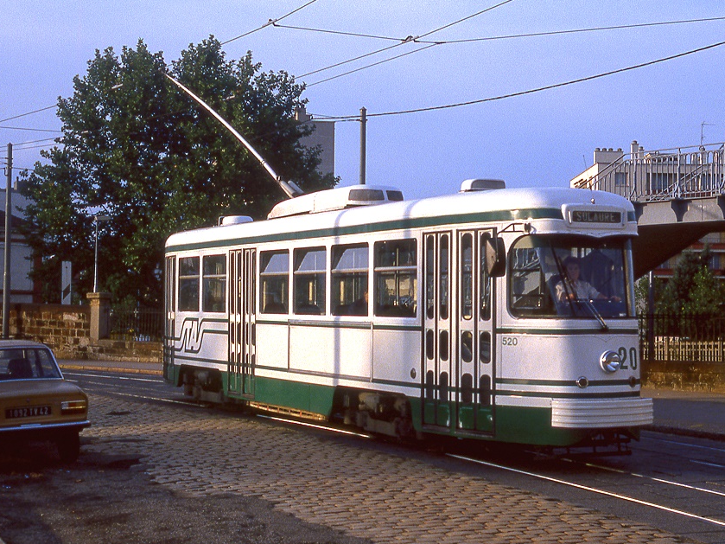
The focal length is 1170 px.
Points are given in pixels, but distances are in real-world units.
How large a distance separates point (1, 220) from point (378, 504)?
66730 mm

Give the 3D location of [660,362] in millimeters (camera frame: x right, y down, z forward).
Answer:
(6538, 1991, 25466)

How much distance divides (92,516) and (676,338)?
59.1ft

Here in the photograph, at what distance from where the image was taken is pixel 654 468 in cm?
1293

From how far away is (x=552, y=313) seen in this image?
12.3m

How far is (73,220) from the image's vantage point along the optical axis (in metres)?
44.2

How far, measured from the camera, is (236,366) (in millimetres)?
18347

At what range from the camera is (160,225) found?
40.1m

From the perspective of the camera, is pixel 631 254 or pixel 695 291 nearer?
pixel 631 254

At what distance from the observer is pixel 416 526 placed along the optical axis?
29.8ft

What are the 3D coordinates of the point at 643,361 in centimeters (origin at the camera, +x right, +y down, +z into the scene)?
(623, 200, 2579)

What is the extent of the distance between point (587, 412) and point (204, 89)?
32481 millimetres

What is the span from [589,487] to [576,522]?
7.30 ft

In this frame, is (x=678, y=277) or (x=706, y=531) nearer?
(x=706, y=531)

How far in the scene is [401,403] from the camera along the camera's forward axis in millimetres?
14071

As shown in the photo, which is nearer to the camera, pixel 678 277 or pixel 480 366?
pixel 480 366

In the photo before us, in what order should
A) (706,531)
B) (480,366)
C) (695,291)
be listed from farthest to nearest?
(695,291) → (480,366) → (706,531)

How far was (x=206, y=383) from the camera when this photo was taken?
19.5 meters

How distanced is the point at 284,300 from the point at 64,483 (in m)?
5.61

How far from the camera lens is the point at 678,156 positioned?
24944mm

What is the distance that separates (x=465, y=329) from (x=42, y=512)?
5.00 meters

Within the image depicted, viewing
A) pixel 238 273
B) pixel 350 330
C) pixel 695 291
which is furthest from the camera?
pixel 695 291

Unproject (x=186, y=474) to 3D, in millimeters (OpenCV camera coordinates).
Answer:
(-1821, 2090, 12158)
